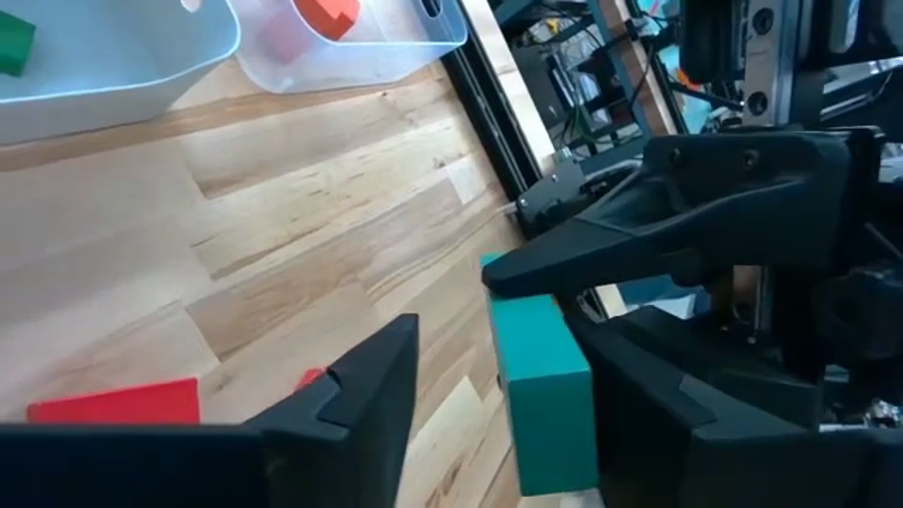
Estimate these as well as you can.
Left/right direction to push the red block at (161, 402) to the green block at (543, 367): right.
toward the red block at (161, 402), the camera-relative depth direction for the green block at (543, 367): farther
